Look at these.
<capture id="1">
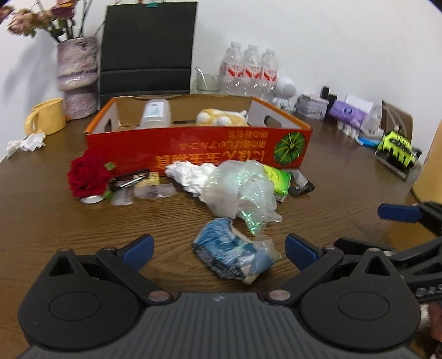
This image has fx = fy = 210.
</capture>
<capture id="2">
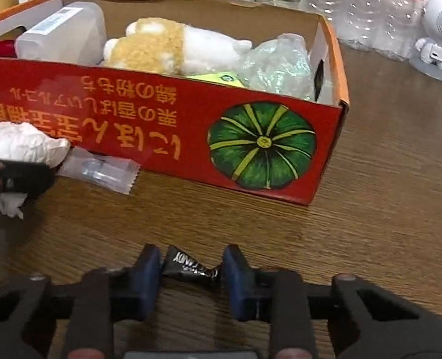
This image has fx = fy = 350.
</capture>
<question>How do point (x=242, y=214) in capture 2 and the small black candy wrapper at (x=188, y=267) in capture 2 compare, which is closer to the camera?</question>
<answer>The small black candy wrapper at (x=188, y=267) in capture 2.</answer>
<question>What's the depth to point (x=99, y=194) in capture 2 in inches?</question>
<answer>~8.2 inches.</answer>
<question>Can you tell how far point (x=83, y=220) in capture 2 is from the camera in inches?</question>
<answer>~7.5 inches.</answer>
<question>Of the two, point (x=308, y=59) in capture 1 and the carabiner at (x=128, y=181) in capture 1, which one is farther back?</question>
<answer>Point (x=308, y=59) in capture 1.</answer>
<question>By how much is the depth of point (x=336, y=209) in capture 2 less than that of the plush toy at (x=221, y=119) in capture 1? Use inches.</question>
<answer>3.8 inches.</answer>
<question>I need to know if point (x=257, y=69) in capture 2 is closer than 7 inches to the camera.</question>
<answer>No.</answer>
